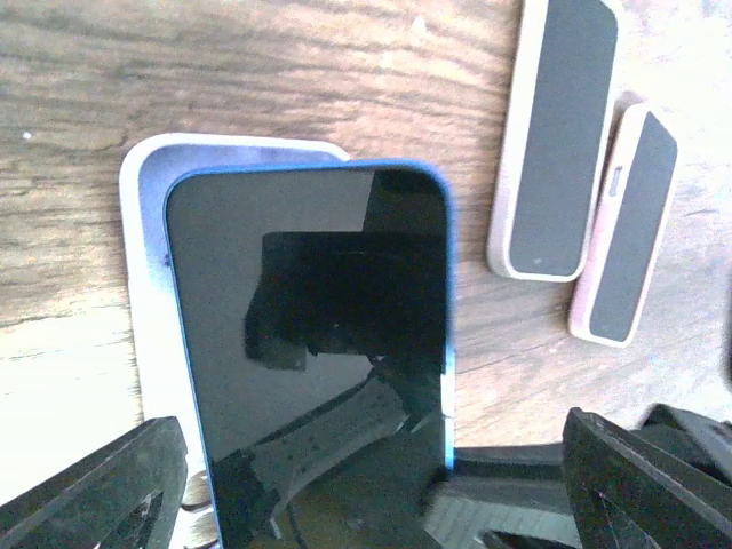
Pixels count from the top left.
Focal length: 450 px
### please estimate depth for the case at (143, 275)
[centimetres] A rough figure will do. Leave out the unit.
13

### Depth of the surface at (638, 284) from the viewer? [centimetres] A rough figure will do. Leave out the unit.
31

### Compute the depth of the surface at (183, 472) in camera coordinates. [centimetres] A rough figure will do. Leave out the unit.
9

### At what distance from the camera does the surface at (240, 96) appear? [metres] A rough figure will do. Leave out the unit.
0.14

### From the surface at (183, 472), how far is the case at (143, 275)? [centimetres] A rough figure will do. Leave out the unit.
6

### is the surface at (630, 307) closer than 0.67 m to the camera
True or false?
true

